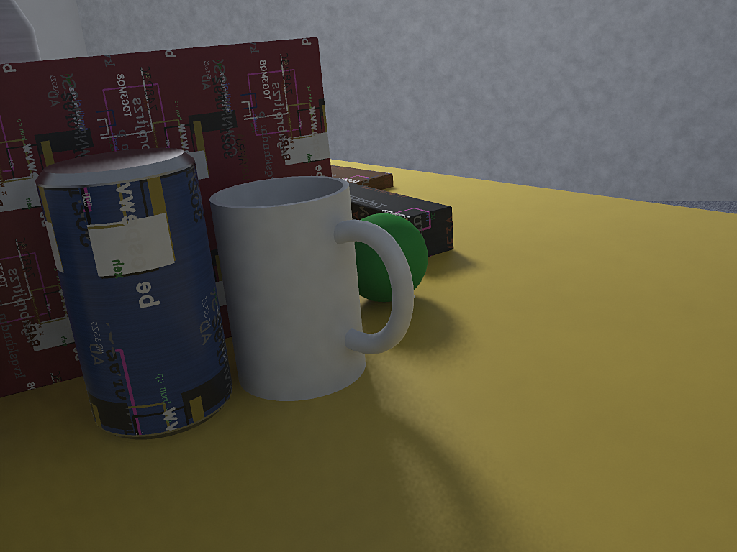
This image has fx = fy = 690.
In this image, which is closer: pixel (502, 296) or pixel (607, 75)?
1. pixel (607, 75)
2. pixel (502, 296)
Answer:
2
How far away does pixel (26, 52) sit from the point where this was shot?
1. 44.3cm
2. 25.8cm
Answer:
1
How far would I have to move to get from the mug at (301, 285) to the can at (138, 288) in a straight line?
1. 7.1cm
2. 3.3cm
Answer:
1
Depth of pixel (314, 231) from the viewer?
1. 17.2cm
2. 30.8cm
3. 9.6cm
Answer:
2
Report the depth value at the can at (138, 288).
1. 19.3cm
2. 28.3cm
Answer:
2
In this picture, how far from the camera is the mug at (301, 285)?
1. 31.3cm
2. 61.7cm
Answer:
1
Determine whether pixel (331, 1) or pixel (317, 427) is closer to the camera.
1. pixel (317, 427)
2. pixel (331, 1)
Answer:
1
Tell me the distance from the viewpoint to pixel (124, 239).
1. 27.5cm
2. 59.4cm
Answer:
1
